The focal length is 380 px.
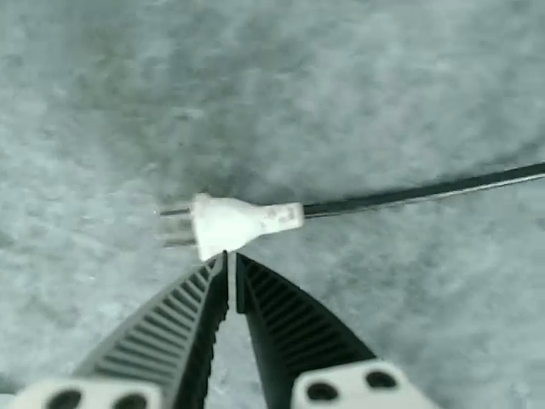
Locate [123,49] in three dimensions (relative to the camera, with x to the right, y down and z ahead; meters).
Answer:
(-0.050, -0.053, 0.132)

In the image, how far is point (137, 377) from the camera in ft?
0.247

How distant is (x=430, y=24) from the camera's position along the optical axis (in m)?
0.129

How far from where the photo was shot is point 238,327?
17.2cm

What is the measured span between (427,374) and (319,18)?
16.1 cm

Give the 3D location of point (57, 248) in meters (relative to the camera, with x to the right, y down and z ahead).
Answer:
(-0.088, 0.018, 0.159)

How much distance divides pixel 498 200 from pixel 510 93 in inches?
1.60

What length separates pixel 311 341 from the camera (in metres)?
0.086

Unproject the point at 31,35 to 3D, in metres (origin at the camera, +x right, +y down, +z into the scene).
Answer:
(-0.081, -0.058, 0.130)

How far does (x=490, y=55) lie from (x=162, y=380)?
0.463 ft

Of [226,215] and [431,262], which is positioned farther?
[431,262]

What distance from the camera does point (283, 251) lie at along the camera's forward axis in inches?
6.27

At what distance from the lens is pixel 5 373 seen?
0.183 meters

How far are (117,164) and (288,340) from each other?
97 mm

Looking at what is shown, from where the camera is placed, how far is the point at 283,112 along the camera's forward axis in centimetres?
14.0

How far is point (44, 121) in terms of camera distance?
141 mm

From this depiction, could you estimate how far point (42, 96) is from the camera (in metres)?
0.138

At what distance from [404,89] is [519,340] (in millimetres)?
127

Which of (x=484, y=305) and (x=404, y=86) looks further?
(x=484, y=305)

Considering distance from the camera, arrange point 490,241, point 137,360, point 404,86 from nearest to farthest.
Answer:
point 137,360 → point 404,86 → point 490,241

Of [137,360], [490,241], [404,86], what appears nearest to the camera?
[137,360]

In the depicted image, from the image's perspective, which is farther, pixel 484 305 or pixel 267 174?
pixel 484 305

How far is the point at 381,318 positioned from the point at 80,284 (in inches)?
5.16
